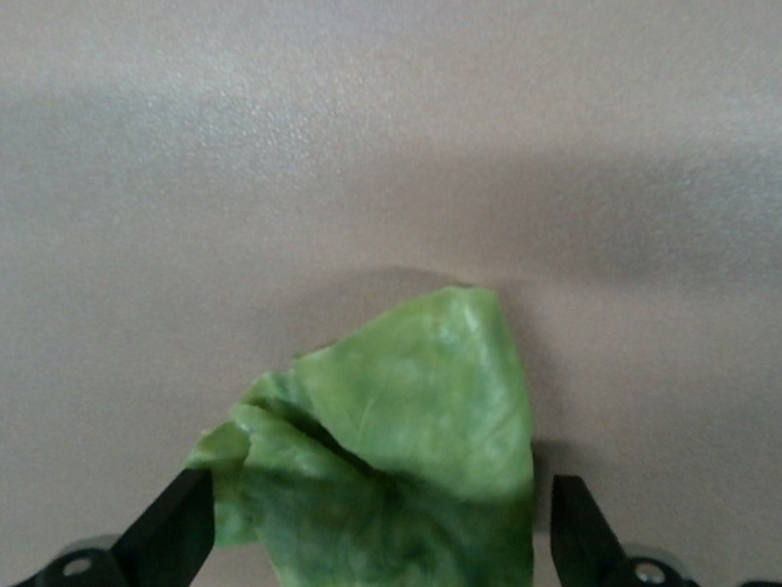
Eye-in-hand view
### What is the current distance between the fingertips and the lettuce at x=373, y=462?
The lettuce at x=373, y=462 is 36 mm away.

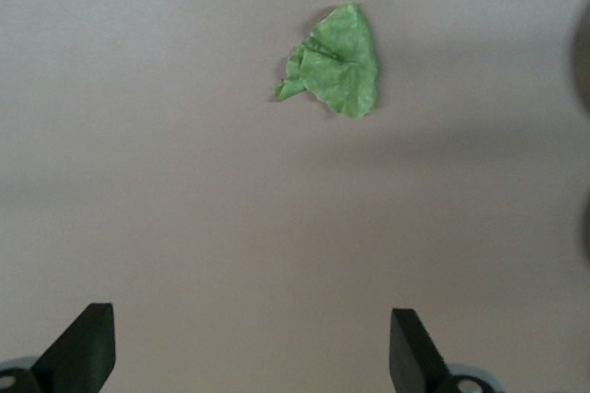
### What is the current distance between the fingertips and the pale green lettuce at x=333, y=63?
The pale green lettuce at x=333, y=63 is 347 mm away.

